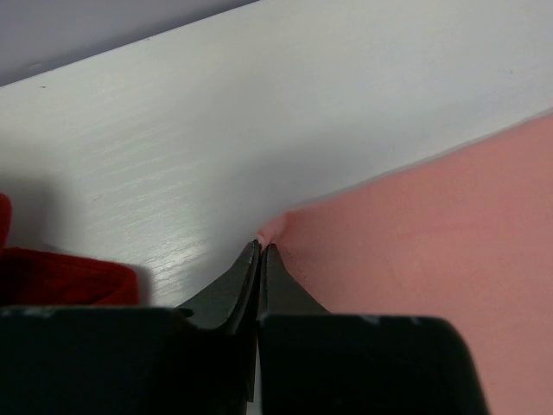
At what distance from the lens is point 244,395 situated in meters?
0.070

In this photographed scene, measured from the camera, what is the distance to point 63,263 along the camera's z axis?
0.143m

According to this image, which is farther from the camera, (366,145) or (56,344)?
(366,145)

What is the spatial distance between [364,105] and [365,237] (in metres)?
0.064

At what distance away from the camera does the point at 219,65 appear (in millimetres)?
160

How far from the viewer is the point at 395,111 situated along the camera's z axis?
0.549 ft

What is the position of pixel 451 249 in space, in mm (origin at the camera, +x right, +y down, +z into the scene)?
(88, 20, 167)

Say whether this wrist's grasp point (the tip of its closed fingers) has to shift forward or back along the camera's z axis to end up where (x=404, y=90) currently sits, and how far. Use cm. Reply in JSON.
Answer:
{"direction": "forward", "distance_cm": 1.9}

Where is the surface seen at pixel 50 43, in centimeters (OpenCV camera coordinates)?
(-9.9, -7.3, 14.8)

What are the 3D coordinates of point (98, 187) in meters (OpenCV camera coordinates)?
(-0.079, -0.010, 0.151)

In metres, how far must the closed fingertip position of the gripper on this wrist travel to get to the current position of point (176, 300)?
0.045

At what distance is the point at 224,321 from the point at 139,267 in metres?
0.098

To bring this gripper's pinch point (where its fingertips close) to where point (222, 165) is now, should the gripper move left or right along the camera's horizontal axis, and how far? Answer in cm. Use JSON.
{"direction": "left", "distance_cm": 1.9}

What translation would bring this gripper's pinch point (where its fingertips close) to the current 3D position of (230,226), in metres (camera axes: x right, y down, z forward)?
(-0.015, -0.010, 0.006)

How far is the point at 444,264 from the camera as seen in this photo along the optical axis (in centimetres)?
16.6

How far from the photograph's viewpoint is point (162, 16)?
6.18 inches

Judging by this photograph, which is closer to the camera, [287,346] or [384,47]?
[287,346]

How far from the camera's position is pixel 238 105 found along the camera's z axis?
160 mm

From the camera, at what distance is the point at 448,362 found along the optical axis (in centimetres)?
3.0

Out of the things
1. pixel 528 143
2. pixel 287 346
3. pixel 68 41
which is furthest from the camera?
pixel 528 143

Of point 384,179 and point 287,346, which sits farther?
point 384,179

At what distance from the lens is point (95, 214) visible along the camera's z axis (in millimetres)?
150

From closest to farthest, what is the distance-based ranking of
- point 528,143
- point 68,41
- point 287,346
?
point 287,346 < point 68,41 < point 528,143

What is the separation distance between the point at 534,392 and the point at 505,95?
149mm

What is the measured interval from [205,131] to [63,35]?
0.073 metres

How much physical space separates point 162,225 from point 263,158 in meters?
0.055

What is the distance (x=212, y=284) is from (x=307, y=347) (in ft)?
0.225
